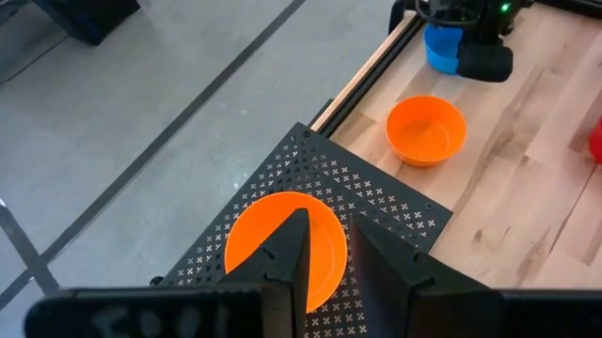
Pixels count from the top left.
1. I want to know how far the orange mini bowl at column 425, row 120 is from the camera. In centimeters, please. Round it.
About 51 centimeters.
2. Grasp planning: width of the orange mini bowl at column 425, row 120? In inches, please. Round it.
About 4 inches.
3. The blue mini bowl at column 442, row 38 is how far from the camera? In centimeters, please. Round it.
About 57 centimeters.
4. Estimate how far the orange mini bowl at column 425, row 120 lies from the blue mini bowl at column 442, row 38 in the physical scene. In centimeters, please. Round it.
About 18 centimeters.
